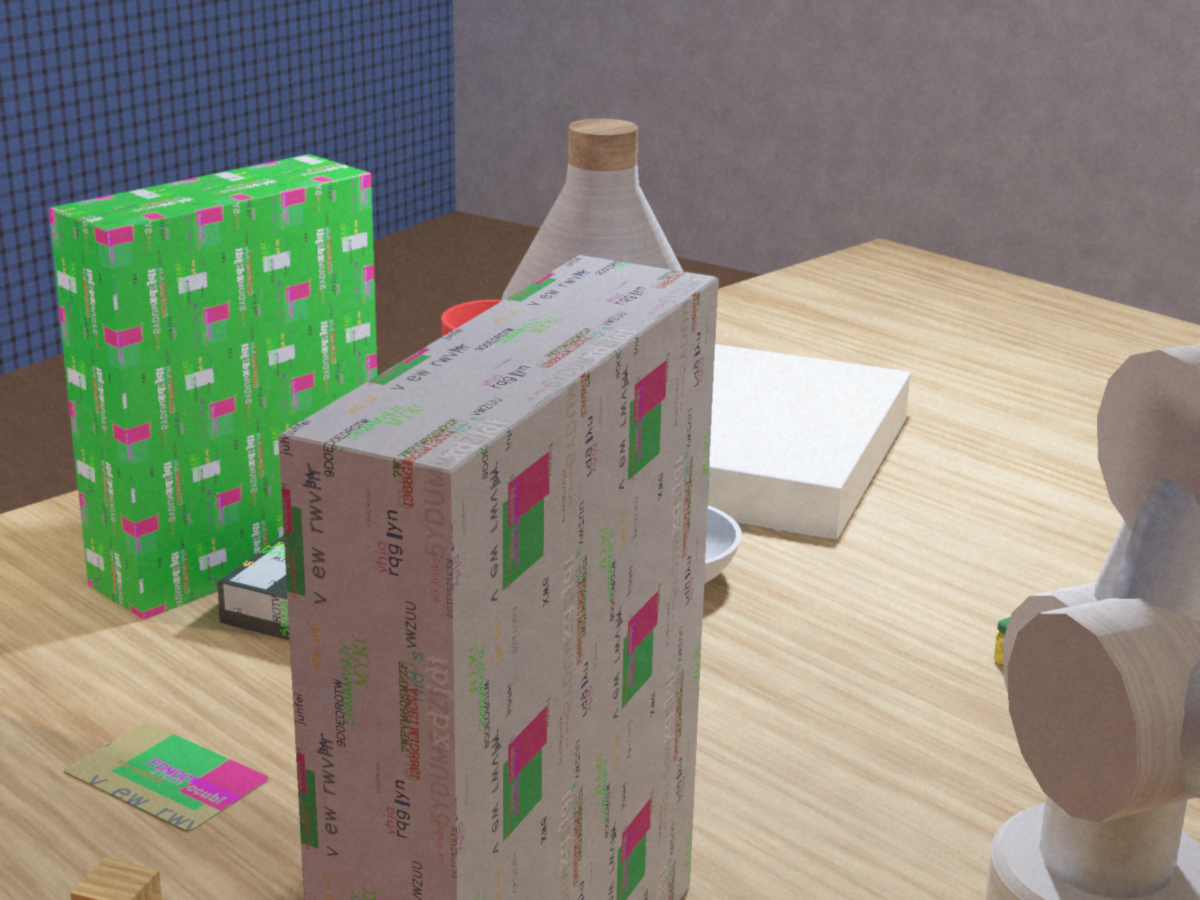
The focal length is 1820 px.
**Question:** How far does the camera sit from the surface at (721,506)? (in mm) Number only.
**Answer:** 1144

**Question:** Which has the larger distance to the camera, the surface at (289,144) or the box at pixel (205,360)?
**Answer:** surface at (289,144)

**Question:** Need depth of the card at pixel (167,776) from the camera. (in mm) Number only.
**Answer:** 874

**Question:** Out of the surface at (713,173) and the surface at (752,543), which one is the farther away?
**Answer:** surface at (713,173)

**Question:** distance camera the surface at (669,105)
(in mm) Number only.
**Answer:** 4564

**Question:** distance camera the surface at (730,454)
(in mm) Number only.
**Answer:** 1153

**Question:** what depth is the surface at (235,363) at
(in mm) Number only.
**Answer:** 1010

